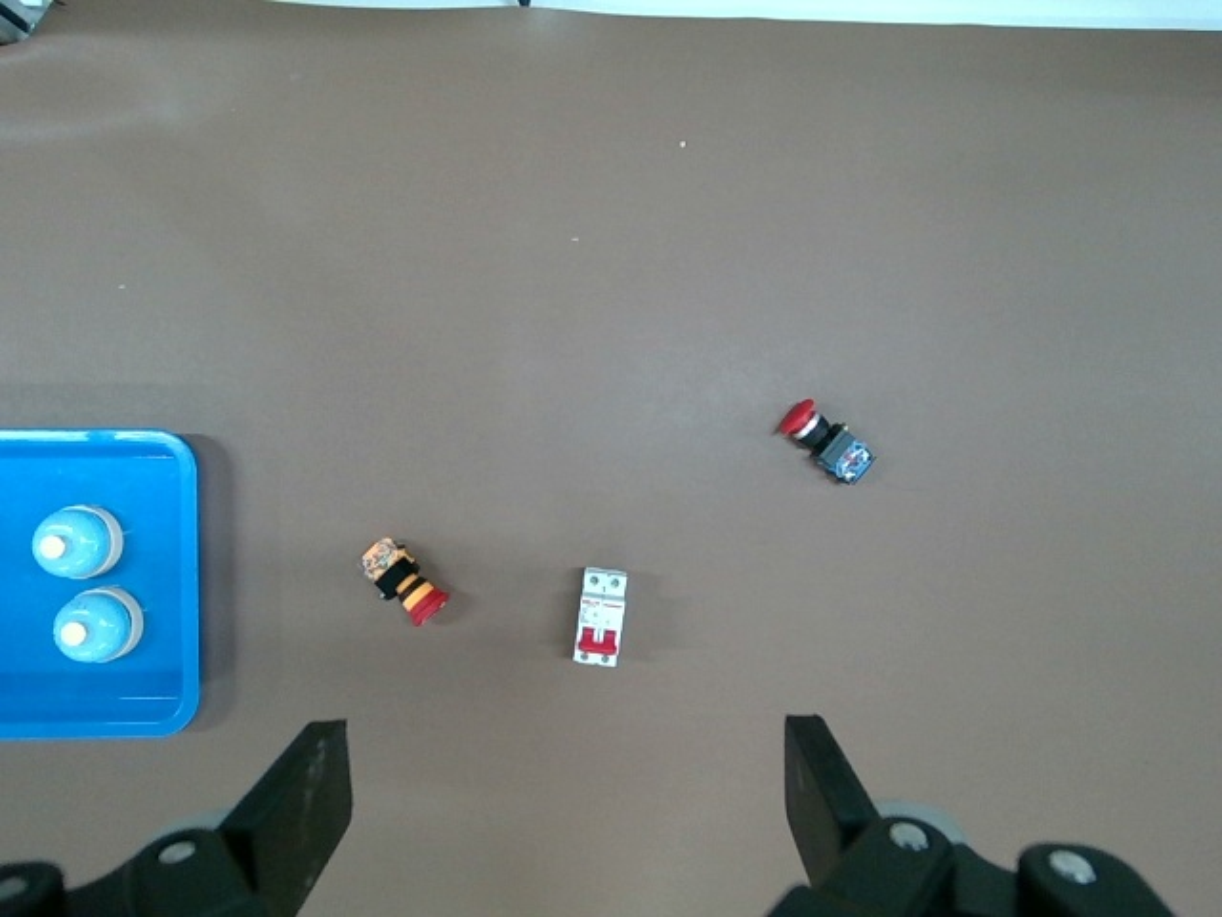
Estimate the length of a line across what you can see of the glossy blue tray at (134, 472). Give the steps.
Real size ≈ 26.1 cm
Edges: (100, 430), (100, 736)
Size in pixels = 736 - 430 = 306 px
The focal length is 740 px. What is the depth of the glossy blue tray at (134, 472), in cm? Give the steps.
Depth = focal length · real size / size in pixels = 740 · 26.1 / 306 = 63.1 cm
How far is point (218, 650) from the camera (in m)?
0.656
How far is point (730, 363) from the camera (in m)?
0.656
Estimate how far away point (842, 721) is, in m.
0.659
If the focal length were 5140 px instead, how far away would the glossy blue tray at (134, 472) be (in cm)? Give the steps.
Depth = focal length · real size / size in pixels = 5140 · 26.1 / 306 = 438.4 cm
